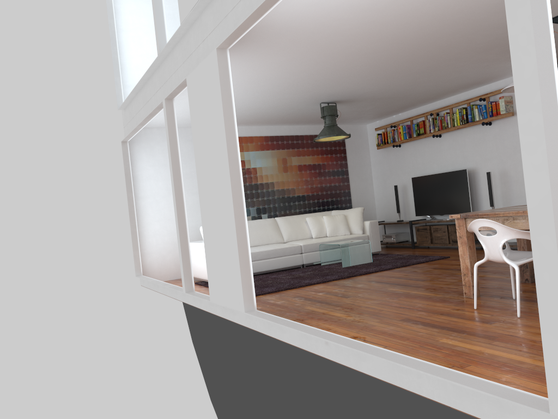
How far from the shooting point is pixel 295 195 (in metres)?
9.08

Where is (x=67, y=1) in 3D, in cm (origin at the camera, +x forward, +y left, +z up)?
(795, 347, 341)

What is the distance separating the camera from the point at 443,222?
8.42m

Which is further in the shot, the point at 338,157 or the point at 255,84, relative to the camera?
the point at 338,157

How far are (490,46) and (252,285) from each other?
3880mm

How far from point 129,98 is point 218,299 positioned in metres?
3.83

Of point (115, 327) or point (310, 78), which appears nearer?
point (310, 78)

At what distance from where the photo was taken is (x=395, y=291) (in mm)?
4895

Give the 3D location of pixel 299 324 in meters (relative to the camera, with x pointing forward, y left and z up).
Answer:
(3.20, -0.14, -0.76)

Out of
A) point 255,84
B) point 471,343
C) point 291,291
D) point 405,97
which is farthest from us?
point 405,97

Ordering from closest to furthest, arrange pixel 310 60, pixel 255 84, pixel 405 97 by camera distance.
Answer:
pixel 310 60 → pixel 255 84 → pixel 405 97

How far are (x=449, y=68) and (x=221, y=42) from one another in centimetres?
364

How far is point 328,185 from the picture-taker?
9439mm

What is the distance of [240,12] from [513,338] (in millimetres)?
2912

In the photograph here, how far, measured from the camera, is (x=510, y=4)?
1.59m

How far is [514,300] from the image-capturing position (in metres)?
3.95

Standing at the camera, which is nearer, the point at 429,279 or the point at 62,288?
the point at 429,279

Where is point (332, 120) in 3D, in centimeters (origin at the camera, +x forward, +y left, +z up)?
(733, -81, 134)

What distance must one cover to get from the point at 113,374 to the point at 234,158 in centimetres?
547

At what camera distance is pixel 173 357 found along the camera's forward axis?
8.42 m

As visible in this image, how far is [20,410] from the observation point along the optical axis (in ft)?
21.4

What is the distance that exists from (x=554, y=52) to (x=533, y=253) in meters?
0.66

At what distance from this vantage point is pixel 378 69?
5.84 m
